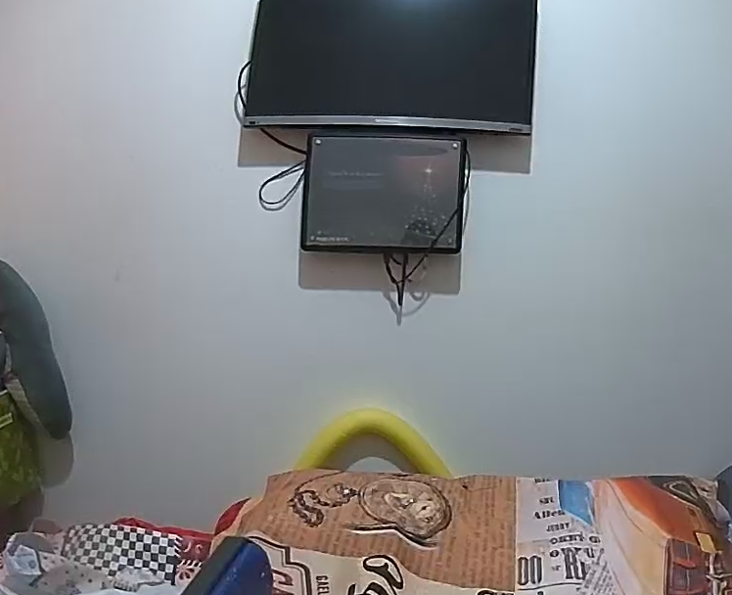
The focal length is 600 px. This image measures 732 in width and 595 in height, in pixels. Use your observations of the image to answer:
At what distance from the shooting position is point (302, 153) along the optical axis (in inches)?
60.85

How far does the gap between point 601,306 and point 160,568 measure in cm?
125.0

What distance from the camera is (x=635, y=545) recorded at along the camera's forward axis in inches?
25.55

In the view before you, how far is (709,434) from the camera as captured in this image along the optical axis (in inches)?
60.52

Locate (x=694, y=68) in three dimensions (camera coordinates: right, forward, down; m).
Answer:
(0.907, 1.483, -0.705)

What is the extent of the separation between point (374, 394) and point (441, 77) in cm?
83.2

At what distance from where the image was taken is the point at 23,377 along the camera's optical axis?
1.457 meters

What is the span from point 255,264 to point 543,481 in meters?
0.978

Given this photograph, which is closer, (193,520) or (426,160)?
(426,160)

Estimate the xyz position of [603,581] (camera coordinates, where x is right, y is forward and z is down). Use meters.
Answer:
(0.263, 0.598, 0.329)

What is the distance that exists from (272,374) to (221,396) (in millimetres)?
157

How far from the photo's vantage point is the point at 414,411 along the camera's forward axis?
156.5 centimetres

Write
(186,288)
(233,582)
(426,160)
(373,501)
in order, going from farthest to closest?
(186,288) > (426,160) > (373,501) > (233,582)

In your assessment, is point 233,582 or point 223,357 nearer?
point 233,582

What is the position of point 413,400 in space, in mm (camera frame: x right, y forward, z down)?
(123, 1565, 270)

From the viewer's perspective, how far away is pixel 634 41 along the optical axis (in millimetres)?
1489

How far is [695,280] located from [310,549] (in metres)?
1.353

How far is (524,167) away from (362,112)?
0.446 metres

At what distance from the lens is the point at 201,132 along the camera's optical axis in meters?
1.553

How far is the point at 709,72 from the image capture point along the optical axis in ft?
4.859

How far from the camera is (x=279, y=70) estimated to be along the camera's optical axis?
1.461 meters

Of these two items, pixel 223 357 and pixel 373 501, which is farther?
pixel 223 357

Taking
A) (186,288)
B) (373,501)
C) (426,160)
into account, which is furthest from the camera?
(186,288)
